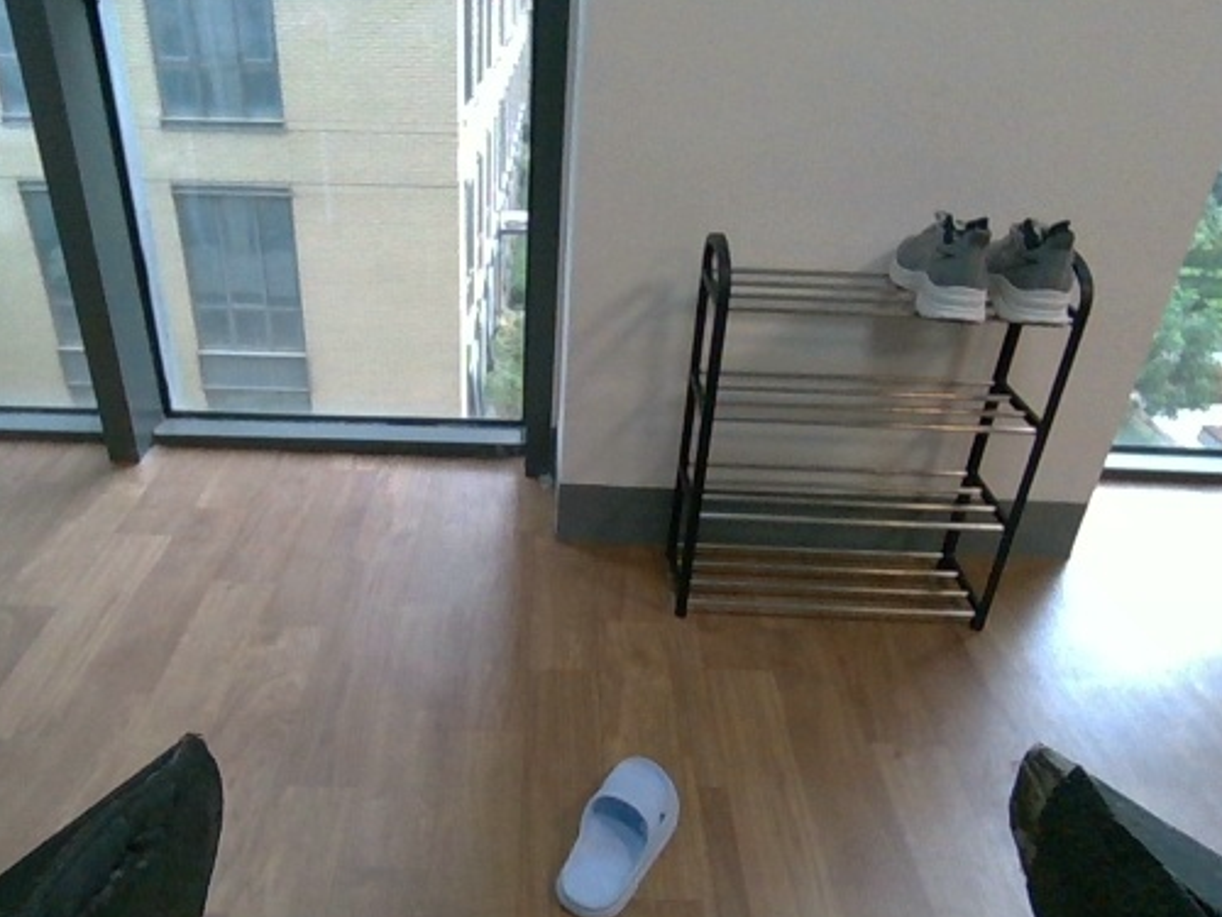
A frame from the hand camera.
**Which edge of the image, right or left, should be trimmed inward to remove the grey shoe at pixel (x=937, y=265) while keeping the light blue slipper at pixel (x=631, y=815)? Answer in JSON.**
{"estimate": "right"}

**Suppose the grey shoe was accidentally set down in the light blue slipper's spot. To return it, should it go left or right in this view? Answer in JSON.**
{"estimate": "right"}

